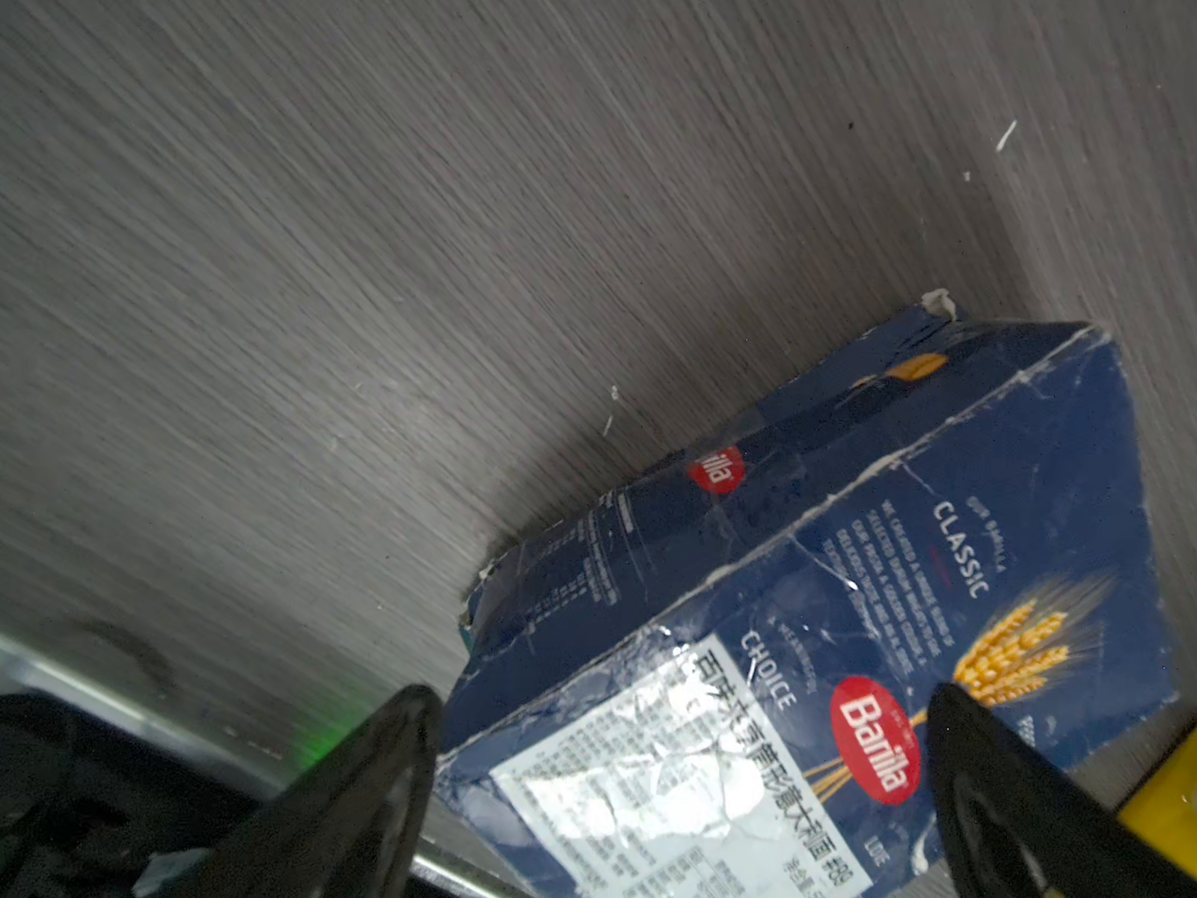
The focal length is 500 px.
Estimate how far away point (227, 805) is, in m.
0.18
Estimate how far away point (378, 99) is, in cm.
13.3
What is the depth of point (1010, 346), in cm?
13.1
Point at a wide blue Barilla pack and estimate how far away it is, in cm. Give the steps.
Pixel: (833, 582)
Edges: (494, 849), (1140, 455)
Apparent size = √((1140 − 494)² + (849 − 455)²) = 757 px
Physical size ≈ 18.9 cm
Depth = focal length × physical size / apparent size = 500 × 18.9 / 757 = 12.5 cm
